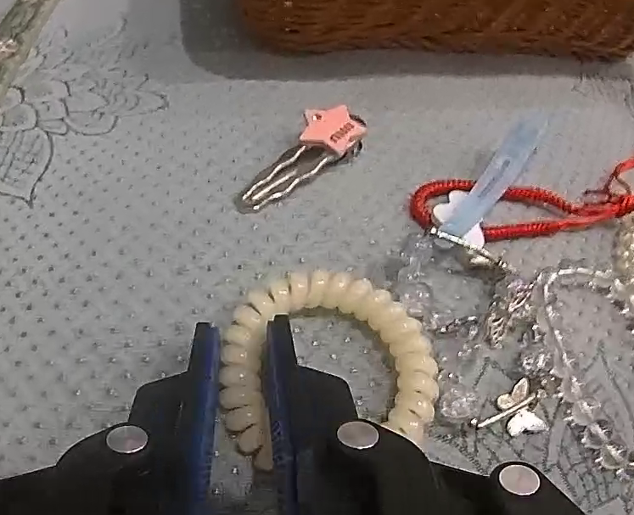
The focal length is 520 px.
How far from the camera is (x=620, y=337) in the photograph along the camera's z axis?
14.3 centimetres

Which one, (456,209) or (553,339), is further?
(456,209)

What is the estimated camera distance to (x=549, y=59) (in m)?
0.253

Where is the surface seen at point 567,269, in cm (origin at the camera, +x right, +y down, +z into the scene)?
(8.3, 0.5, 15.9)

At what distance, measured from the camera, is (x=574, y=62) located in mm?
256

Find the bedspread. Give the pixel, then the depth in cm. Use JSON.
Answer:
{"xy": [76, 241], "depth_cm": 15.0}

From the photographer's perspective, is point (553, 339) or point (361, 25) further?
point (361, 25)

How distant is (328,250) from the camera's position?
15.6cm

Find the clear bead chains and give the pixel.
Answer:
(577, 368)

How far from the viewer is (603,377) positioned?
0.440ft

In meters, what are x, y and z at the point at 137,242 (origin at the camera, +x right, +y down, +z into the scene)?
(-0.054, -0.004, 0.152)

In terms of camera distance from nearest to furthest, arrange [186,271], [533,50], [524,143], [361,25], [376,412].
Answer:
[376,412]
[186,271]
[524,143]
[361,25]
[533,50]

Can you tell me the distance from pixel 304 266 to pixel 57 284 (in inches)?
2.87

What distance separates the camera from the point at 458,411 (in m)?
0.126

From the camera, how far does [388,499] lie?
0.067 m

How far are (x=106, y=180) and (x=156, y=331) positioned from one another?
6.5 centimetres

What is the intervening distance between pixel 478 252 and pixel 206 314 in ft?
0.270

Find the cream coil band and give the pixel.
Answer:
(331,351)

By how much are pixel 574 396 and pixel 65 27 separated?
0.964ft

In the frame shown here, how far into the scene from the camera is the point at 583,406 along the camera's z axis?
129mm
